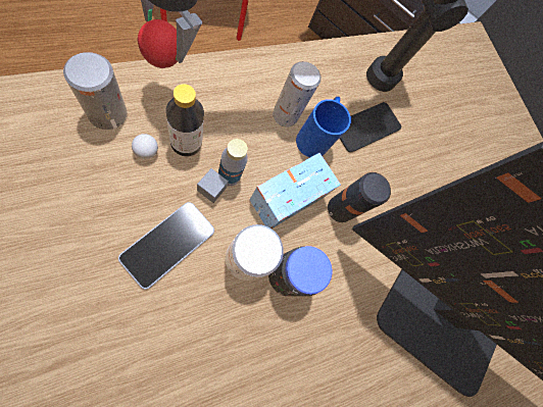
<question>What's the depth to the block located at 211,186?</question>
<answer>54.8 centimetres</answer>
<question>Which one is closer up, the can located at 96,90 or the spot at pixel 538,394?</question>
<answer>the can located at 96,90</answer>
<question>farther from camera: the spot at pixel 517,52 or the box located at 293,191?</question>
<answer>the spot at pixel 517,52</answer>
<question>The spot at pixel 324,163 and the spot at pixel 530,35: which is further from the camera?</question>
<answer>the spot at pixel 530,35</answer>
<question>What is the direct line distance between the block located at 211,186 and the spot at pixel 100,155?</question>
<answer>20.1 centimetres</answer>
<question>Along the viewing direction, how far away is the ball located at 144,146?</question>
<answer>53.6 centimetres</answer>
